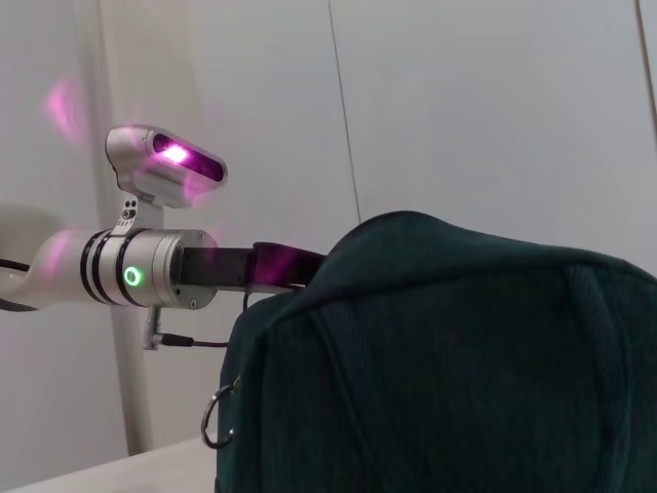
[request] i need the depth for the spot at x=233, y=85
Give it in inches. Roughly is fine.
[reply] around 34 in
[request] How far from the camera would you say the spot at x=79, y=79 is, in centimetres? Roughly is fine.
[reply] around 113 cm
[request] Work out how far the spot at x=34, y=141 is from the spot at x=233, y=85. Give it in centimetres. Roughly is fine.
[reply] around 43 cm
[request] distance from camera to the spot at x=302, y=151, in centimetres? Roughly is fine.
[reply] around 80 cm
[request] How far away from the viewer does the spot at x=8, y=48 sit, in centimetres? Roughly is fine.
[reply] around 102 cm
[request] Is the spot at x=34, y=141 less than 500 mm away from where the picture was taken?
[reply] no
